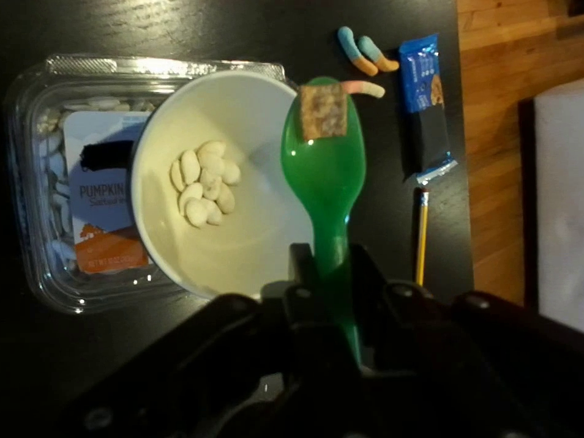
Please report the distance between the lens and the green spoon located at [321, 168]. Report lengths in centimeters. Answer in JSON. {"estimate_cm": 16.0}
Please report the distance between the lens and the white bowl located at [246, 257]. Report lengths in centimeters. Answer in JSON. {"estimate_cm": 26.8}
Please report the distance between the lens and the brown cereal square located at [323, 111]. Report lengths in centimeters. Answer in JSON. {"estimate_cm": 16.1}
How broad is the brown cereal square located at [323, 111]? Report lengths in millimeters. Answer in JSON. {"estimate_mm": 17}
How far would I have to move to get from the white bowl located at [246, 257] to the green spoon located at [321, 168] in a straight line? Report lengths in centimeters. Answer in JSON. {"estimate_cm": 11.8}
